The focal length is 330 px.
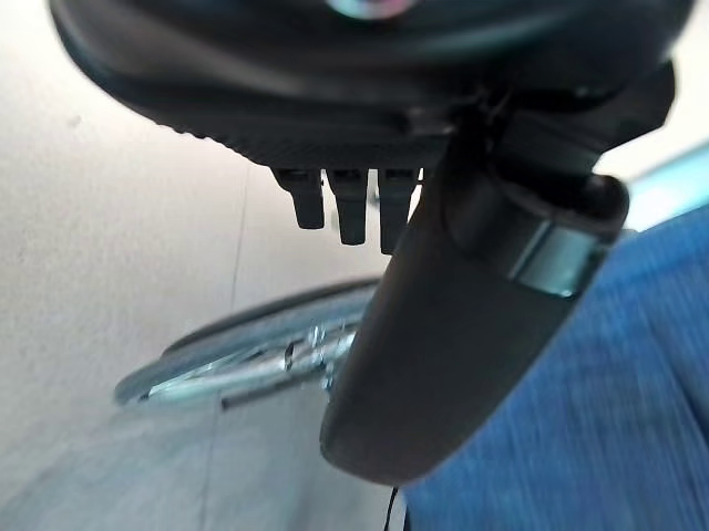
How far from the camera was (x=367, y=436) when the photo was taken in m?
0.076

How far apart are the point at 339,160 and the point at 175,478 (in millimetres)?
626

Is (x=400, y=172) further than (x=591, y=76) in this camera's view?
Yes

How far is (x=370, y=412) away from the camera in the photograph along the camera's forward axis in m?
0.072

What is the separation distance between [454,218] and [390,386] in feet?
0.115

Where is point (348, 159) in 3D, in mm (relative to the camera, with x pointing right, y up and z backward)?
(-5, 28, -78)

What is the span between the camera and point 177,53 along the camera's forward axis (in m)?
0.045

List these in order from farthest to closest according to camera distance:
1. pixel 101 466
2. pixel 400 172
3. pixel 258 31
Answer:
pixel 101 466 > pixel 400 172 > pixel 258 31

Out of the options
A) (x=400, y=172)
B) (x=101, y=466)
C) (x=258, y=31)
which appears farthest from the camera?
(x=101, y=466)

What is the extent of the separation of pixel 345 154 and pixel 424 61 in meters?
0.034

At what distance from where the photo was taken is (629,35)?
0.041 metres

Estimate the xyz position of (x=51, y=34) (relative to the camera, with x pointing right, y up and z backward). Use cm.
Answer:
(-61.0, 46.5, -62.0)

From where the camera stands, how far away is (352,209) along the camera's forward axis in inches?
6.40

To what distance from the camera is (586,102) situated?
4.6 cm

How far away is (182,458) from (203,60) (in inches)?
25.39

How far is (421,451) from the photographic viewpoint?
0.242 feet

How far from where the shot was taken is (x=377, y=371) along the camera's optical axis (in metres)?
0.065

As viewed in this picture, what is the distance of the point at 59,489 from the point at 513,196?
621mm

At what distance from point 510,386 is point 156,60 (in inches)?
3.04

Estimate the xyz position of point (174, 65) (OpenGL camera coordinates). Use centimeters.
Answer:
(-2.7, 2.9, -4.6)

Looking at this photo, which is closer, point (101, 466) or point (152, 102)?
point (152, 102)

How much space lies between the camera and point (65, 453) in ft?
1.428
